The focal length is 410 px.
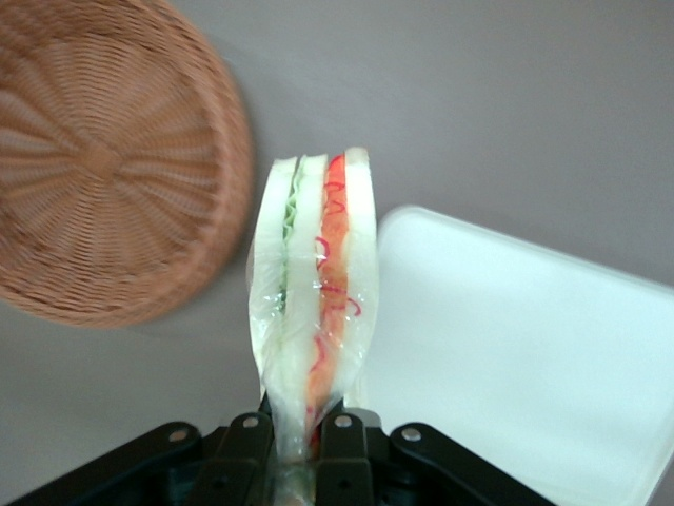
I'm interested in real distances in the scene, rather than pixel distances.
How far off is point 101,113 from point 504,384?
1.564 feet

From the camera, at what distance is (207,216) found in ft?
1.258

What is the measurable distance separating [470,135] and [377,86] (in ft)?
0.322

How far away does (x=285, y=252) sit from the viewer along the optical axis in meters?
0.149

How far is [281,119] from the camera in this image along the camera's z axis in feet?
1.253

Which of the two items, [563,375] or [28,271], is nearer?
[28,271]

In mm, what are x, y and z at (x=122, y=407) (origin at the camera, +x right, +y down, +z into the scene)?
(-236, 162, 442)

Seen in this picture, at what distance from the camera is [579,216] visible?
398 millimetres

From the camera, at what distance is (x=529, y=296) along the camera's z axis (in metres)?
0.412

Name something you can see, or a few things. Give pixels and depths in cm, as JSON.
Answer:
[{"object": "cream tray", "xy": [527, 337], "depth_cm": 42.0}, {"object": "sandwich", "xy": [314, 306], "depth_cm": 13.7}, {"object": "round reddish-brown basket", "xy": [101, 159], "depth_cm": 37.8}]

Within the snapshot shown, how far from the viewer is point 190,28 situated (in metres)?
0.312

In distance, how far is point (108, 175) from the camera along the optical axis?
14.97 inches

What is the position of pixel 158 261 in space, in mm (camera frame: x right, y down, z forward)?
(-175, 3, 394)

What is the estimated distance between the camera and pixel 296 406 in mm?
123

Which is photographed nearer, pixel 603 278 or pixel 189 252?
pixel 189 252

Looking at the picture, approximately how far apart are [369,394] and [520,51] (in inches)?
14.36

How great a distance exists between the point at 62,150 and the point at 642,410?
64.2 centimetres

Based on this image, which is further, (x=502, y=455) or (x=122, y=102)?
(x=502, y=455)
